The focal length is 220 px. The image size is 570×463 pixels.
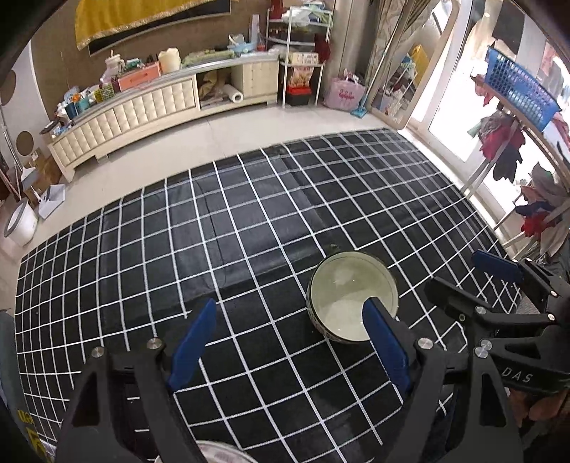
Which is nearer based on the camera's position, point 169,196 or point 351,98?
point 169,196

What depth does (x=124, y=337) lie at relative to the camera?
0.211 meters

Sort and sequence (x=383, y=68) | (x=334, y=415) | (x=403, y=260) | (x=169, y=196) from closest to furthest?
1. (x=334, y=415)
2. (x=403, y=260)
3. (x=169, y=196)
4. (x=383, y=68)

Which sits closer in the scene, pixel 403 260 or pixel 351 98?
pixel 403 260

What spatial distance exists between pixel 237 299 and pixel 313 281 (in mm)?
102

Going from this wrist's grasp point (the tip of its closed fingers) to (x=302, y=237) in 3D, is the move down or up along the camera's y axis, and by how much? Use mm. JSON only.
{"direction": "up", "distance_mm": 37}

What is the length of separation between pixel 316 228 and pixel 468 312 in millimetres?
254

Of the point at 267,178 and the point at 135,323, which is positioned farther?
the point at 267,178

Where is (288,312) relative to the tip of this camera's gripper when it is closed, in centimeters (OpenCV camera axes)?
(0.1, 5.6, 12.7)

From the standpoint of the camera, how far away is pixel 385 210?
360 mm

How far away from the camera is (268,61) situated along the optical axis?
3.716 feet

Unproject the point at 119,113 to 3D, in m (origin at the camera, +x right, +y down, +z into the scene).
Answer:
(-1.043, -0.779, 0.877)

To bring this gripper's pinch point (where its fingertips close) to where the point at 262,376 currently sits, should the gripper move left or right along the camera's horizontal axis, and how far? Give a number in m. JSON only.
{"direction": "left", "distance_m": 0.028}

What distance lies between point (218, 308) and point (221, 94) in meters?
1.590

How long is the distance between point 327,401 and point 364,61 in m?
2.078

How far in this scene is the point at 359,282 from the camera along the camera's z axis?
0.264m

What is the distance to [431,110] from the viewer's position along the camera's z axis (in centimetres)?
125.9

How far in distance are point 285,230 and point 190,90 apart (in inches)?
52.93

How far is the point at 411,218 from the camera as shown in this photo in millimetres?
357

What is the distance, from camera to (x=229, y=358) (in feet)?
0.725

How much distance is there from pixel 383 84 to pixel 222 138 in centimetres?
148.7

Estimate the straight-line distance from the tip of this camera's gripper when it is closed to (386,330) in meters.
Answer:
0.066

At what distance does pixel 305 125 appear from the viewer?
1312 mm

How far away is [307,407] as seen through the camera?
0.194 meters

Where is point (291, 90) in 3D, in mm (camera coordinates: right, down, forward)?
(28, -1083, 1340)

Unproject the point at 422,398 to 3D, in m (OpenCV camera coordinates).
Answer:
(0.040, 0.048, 0.042)

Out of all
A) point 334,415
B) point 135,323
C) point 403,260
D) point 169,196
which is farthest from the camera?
point 169,196
